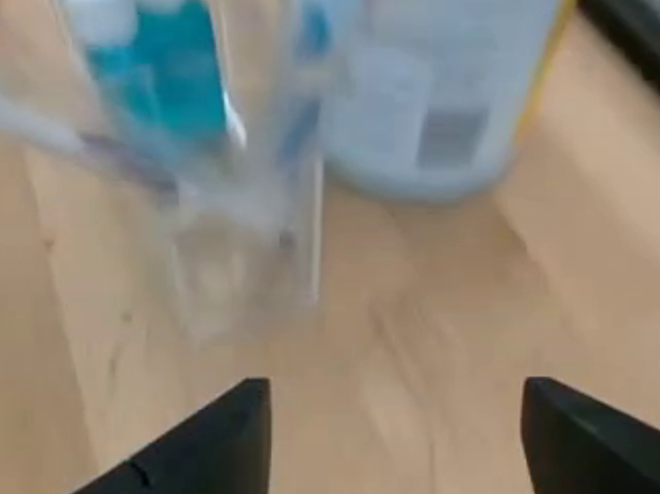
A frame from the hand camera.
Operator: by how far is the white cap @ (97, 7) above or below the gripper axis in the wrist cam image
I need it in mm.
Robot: up by 66
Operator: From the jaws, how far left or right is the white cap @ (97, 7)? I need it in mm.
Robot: left by 87
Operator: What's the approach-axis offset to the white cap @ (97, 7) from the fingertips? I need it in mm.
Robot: 137
